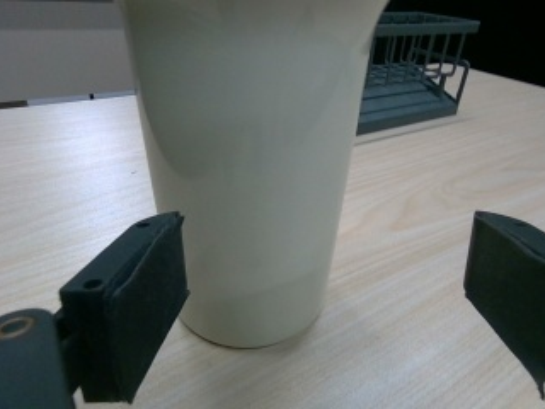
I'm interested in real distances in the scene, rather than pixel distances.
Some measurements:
Pixel [227, 392] and pixel [368, 391] are 5.5 cm apart.
Looking through the camera, pixel [227, 392] is about 14.3 cm away.
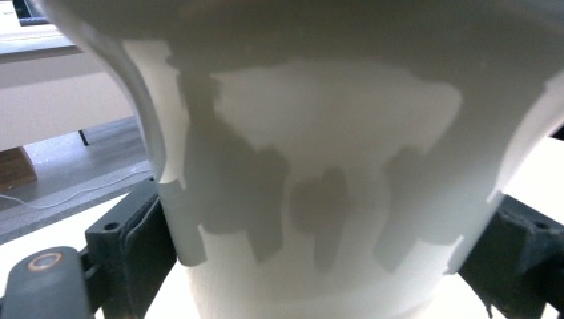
Pixel [84, 212] and pixel [88, 93] are 120.3 cm apart.
Looking through the camera, pixel [535, 190] is about 35.0 cm away.
